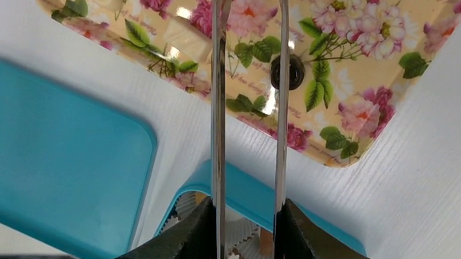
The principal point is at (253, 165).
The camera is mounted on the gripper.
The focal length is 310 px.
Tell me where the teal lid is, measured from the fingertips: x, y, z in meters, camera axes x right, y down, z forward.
(-0.177, -0.026, 0.165)
